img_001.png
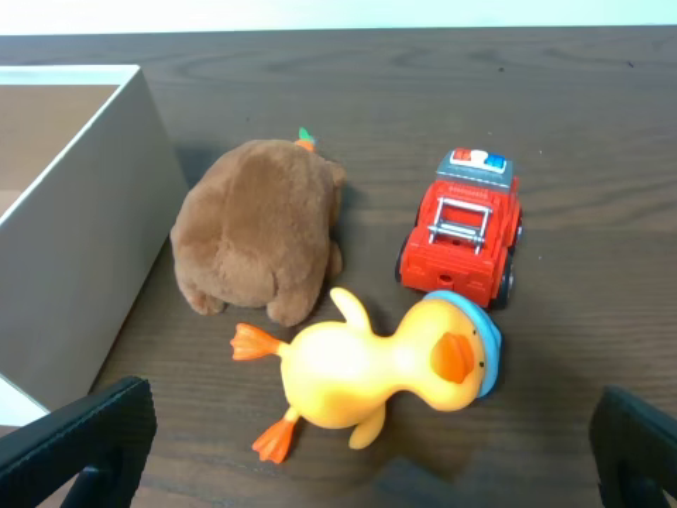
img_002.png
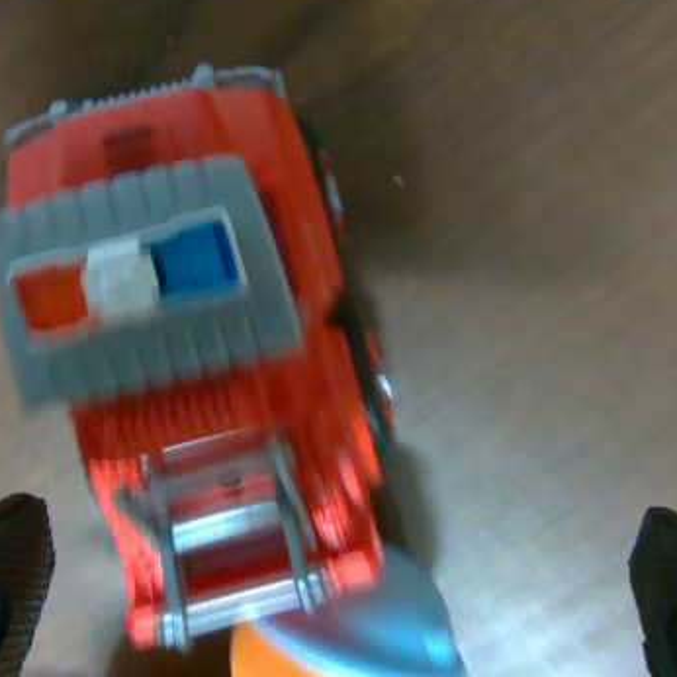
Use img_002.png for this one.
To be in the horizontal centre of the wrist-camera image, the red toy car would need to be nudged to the right.
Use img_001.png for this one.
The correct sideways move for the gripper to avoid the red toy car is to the left.
